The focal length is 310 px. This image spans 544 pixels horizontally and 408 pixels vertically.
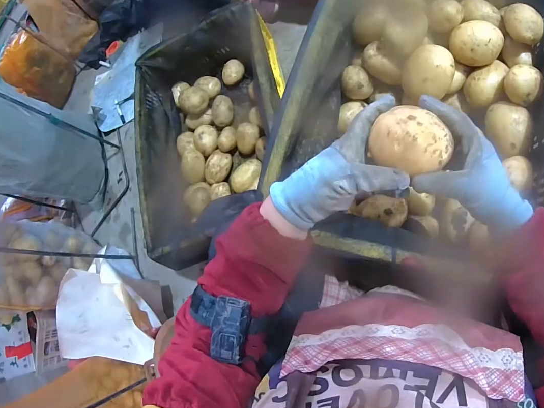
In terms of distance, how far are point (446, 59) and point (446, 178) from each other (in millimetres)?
249

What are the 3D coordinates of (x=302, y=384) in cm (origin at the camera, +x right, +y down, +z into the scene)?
(1.7, 14.9, 22.7)

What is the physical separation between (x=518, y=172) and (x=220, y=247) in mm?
421

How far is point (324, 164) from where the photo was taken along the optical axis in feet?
0.978

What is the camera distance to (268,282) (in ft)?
1.070

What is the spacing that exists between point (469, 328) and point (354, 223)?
18.0 centimetres

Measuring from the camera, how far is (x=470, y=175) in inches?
10.25

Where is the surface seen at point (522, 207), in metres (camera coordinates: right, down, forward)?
(0.253, 0.002, 0.245)

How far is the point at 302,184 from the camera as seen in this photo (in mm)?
302

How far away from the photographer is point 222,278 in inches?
12.49

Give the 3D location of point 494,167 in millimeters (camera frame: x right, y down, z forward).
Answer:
(220, -40, 254)

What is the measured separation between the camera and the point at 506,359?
202 millimetres

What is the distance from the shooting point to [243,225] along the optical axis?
1.021 ft

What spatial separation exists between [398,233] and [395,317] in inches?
4.07

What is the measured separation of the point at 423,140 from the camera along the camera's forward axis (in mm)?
263

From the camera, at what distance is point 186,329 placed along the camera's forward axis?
1.041 ft

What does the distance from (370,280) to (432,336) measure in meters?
0.335
